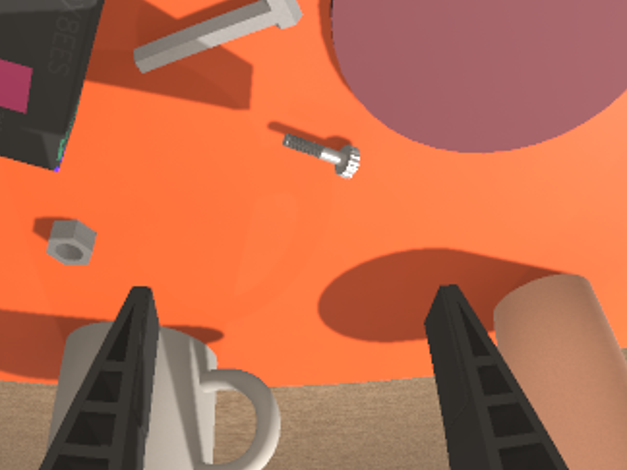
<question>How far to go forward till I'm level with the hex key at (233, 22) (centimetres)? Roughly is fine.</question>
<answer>5 centimetres ahead.</answer>
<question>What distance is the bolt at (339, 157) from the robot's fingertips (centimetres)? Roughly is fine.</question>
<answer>Looks like 6 centimetres.</answer>
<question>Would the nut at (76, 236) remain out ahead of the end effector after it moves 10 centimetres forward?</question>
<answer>Nope.</answer>
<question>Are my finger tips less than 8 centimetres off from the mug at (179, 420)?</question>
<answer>Nope.</answer>
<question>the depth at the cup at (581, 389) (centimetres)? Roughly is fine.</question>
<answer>That's 18 centimetres.</answer>
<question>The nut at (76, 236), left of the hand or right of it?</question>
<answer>Easy: left.</answer>
